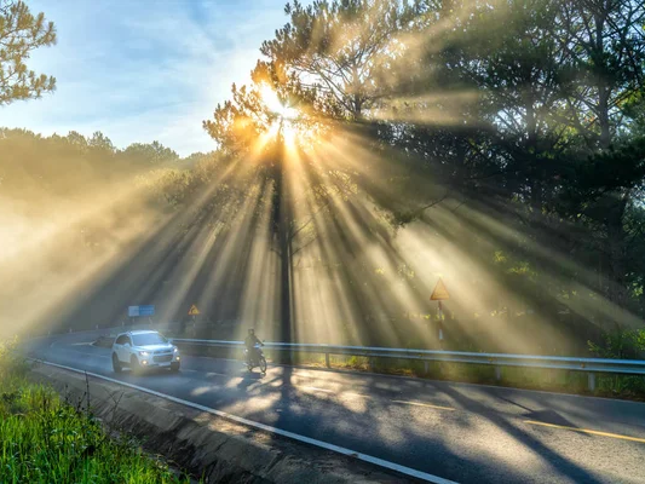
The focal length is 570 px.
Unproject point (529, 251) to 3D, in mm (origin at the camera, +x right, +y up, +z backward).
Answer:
(8652, -380, -24048)

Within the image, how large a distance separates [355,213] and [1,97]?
16186 millimetres

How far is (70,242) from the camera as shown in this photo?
66.0 metres

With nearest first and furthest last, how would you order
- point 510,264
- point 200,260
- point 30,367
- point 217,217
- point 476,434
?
1. point 476,434
2. point 30,367
3. point 510,264
4. point 217,217
5. point 200,260

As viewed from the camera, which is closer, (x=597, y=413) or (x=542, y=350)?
(x=597, y=413)

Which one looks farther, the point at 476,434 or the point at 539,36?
the point at 539,36

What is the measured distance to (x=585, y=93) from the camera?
78.8ft

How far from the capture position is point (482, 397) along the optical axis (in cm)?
1318

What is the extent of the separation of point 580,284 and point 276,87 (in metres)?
17.6

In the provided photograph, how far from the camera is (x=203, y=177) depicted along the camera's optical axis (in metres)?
37.7

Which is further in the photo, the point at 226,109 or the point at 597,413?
the point at 226,109

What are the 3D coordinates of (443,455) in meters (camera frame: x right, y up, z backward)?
(1.73, -3.05, -8.19)

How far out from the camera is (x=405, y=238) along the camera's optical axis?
1208 inches

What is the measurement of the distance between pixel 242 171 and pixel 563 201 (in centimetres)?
1893

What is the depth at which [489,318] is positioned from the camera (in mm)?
27770

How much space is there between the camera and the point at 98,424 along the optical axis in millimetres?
8792

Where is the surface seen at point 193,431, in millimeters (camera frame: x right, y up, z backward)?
(-2074, -3032, -9069)

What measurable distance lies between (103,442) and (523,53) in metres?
18.5

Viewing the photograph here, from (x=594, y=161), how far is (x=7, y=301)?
65.8 metres

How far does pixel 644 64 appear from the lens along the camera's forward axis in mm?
22138

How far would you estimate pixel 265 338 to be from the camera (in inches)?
1668

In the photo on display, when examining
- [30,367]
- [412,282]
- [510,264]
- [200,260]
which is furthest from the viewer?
[200,260]

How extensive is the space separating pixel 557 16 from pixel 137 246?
178ft
